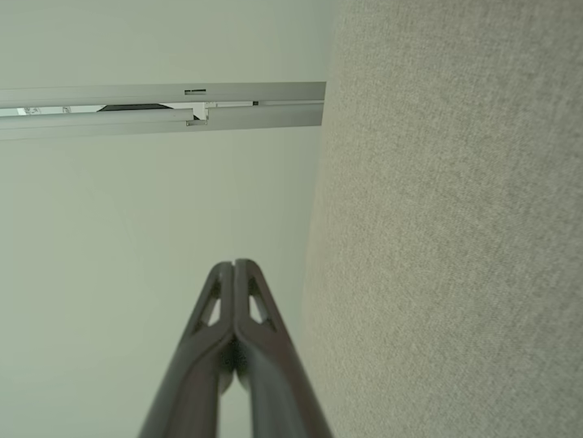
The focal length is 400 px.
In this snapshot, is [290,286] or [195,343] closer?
[195,343]

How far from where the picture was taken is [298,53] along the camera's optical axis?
0.674 metres

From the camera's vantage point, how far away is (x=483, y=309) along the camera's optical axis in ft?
0.621

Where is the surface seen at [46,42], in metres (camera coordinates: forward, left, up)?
(0.576, 0.376, 0.276)

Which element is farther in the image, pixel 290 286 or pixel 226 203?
pixel 290 286

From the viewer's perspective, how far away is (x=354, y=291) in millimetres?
321

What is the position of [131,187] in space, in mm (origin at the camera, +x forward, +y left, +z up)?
(703, 291, 59)

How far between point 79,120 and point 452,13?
0.605 metres

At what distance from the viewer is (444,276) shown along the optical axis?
0.214m

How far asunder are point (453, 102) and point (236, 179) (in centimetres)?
57.0

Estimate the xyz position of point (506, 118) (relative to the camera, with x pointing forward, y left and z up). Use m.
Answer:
(0.175, -0.083, 0.039)

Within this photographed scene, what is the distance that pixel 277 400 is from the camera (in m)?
0.065

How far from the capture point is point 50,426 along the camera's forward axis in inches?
35.41

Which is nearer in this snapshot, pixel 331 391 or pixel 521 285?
pixel 521 285

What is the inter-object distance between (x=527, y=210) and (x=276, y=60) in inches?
22.69

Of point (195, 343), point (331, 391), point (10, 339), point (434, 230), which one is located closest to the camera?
point (195, 343)

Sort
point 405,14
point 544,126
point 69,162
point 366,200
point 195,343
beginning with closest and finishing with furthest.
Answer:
point 195,343
point 544,126
point 405,14
point 366,200
point 69,162

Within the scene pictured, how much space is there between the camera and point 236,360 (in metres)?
0.080

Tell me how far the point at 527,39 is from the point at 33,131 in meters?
0.686

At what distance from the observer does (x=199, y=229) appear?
0.775 metres

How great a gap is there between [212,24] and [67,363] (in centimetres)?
76.5

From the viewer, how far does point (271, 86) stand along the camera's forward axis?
689 mm

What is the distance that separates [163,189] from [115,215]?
10.5cm
